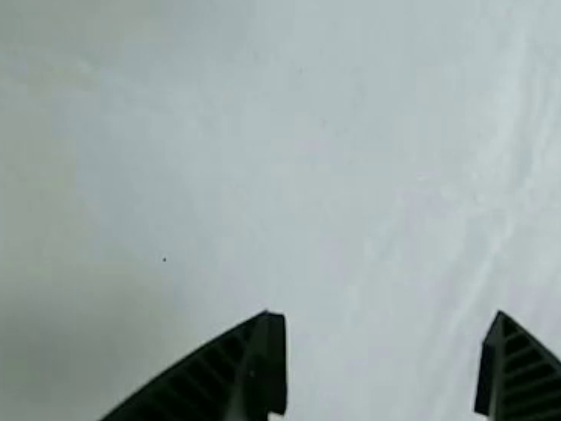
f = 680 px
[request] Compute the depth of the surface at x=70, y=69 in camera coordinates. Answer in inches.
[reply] 9.4 in
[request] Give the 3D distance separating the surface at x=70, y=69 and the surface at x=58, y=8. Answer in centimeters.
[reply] 2.0 cm
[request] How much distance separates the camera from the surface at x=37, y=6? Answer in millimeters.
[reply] 237 mm
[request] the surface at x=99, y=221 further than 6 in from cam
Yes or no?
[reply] Yes
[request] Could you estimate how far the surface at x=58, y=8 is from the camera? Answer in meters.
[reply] 0.236 m
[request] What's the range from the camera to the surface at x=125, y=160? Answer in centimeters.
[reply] 24.1 cm
